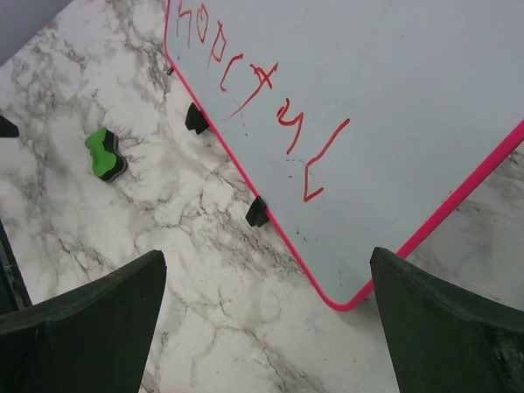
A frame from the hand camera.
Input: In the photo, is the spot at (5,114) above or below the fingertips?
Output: Above
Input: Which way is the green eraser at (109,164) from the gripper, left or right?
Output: Left
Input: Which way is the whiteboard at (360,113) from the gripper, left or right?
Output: Right
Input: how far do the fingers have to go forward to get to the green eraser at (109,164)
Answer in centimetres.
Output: 23.5 centimetres
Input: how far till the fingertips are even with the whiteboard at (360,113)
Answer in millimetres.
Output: 105 millimetres
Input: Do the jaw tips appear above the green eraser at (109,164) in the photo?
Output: No
